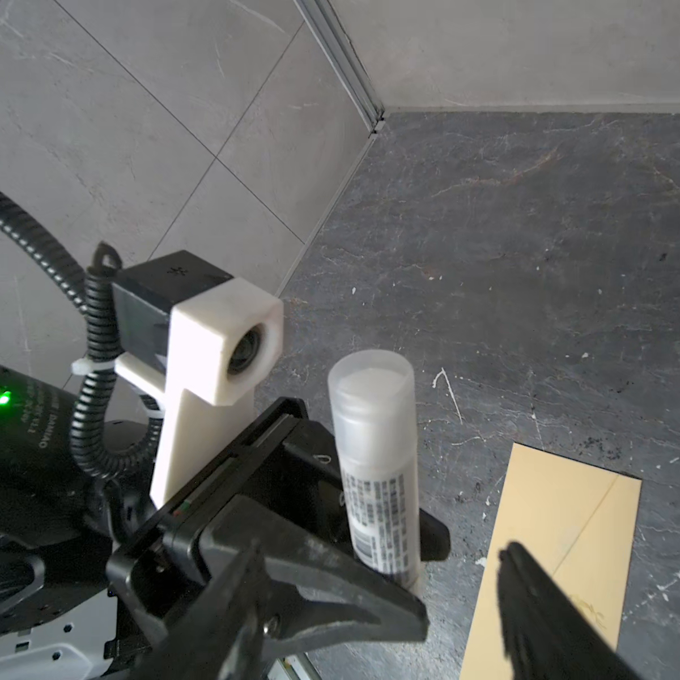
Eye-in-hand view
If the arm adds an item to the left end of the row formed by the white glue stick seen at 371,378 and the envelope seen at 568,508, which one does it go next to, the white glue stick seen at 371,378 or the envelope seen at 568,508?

the white glue stick

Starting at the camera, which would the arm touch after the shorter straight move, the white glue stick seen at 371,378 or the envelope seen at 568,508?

the white glue stick

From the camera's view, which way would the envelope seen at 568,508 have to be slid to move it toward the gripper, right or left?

left

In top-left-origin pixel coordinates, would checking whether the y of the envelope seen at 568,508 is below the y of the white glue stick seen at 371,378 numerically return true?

no

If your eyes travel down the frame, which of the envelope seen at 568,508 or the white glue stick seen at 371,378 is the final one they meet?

the envelope

